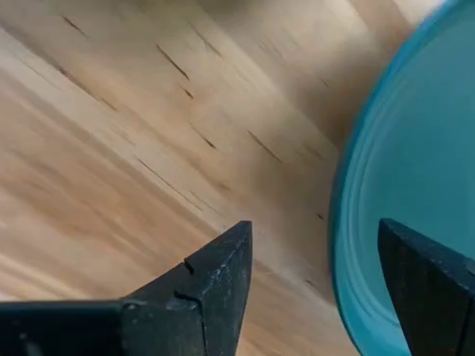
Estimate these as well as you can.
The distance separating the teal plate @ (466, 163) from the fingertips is 0.095 metres.
